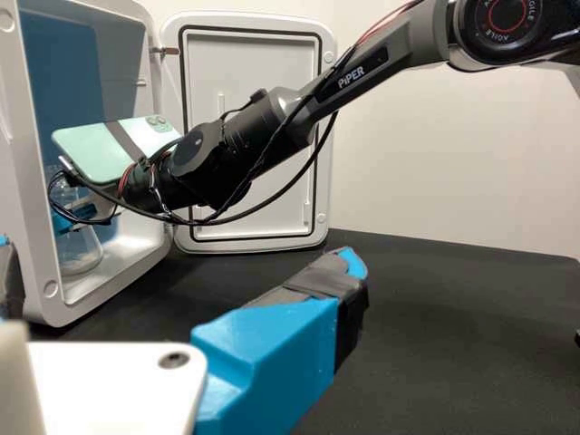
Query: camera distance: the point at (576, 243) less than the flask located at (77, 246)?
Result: No
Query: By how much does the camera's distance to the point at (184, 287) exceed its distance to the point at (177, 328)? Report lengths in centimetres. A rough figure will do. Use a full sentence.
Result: How much farther the point at (184, 287) is than the point at (177, 328) from the camera: 10 cm.
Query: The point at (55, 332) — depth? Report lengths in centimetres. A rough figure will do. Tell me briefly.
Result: The point at (55, 332) sits 47 cm from the camera.
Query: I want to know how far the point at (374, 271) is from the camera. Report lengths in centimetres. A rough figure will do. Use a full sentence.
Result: The distance from the camera to the point at (374, 271) is 65 cm.
